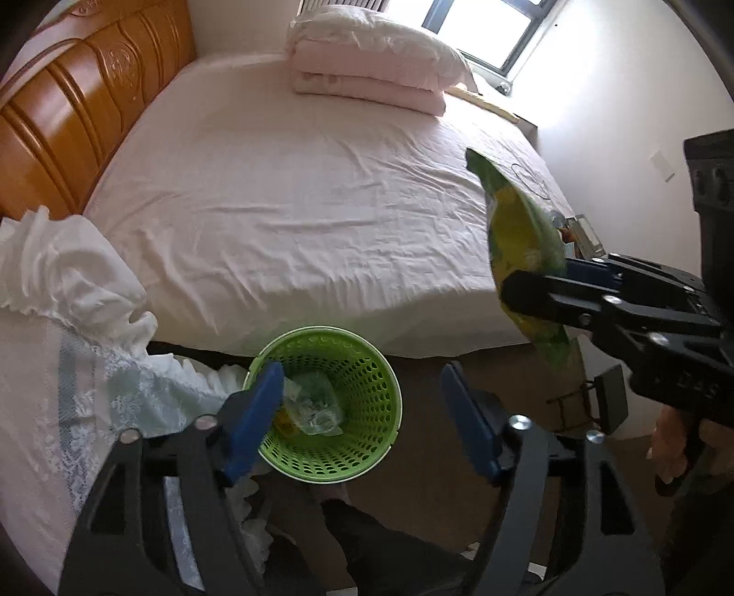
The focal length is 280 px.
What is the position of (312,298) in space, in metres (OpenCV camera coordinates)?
(-0.093, -0.002, 0.524)

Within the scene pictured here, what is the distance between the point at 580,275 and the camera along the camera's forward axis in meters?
0.109

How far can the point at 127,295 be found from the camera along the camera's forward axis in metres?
0.193

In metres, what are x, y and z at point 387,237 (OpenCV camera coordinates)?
(0.057, -0.141, 0.636)

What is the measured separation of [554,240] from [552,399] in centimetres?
148.6

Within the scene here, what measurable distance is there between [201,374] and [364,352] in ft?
0.997

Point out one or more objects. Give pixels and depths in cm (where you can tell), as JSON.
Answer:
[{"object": "window", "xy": [481, 28]}, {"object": "folded pink quilt", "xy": [367, 82], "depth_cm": 82.8}]

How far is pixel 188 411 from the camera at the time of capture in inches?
12.68

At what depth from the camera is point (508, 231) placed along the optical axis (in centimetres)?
9.9

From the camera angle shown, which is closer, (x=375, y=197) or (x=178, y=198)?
(x=178, y=198)

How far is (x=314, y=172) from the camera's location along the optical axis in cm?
66.9

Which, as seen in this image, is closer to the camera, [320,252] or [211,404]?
[211,404]

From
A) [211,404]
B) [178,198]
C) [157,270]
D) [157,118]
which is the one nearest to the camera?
[211,404]

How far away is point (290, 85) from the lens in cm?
84.2

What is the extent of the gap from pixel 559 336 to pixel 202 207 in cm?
66.0

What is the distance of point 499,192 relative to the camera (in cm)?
9.4

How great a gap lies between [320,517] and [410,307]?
778mm

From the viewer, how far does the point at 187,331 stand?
1.526 ft
